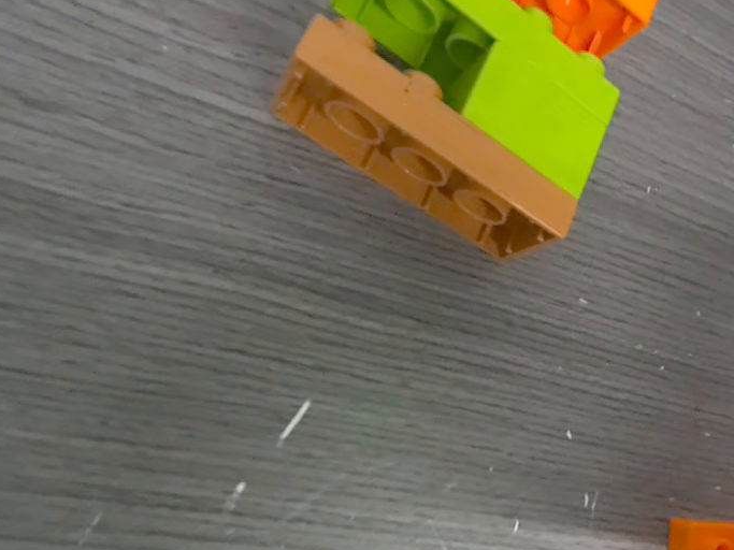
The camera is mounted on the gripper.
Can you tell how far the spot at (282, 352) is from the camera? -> 6.5 in
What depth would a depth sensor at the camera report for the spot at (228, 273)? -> 6.4 in
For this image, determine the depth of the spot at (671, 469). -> 7.4 in
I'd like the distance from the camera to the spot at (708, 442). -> 7.6 in
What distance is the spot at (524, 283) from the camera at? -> 7.2 in
